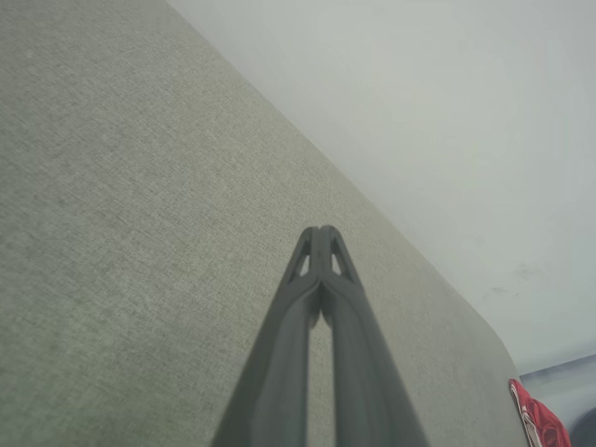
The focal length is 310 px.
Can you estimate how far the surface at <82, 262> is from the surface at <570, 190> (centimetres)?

86.9 centimetres

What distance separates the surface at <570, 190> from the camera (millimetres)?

624 millimetres

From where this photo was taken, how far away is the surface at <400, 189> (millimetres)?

709 millimetres

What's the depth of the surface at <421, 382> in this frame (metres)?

0.307 metres

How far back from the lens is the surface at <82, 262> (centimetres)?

16.6 centimetres

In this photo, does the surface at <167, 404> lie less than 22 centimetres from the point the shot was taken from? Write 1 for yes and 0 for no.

1

